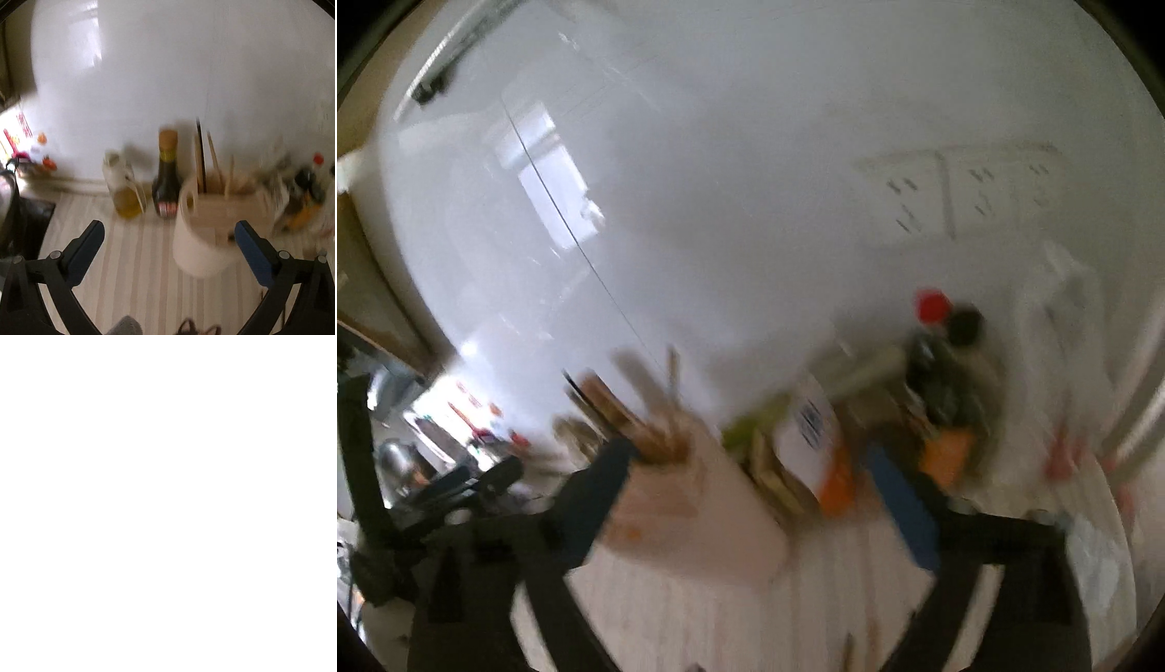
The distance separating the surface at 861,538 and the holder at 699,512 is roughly 20.9 cm.
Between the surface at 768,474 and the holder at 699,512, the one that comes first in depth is the holder at 699,512.
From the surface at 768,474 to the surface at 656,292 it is 22.3 cm.
